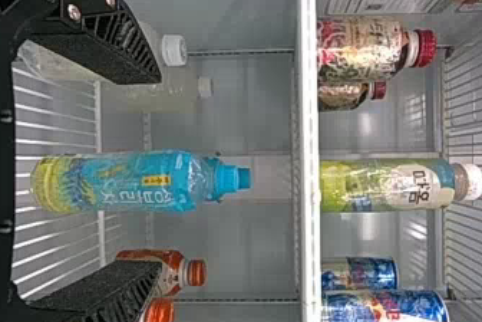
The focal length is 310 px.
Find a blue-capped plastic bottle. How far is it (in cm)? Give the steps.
Position in the image: (162, 181)
Opposite edges: (140, 153), (141, 209)
Apparent size = √((141 - 140)² + (209 - 153)²) = 56 px
Real size ≈ 5.8 cm
Distance = focal length · real size / apparent size = 310 · 5.8 / 56 = 32.1 cm
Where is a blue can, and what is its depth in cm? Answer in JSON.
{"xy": [366, 316], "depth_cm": 30.5}
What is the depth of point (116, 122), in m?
0.507
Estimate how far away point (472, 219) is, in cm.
55.1
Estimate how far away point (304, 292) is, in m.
0.264
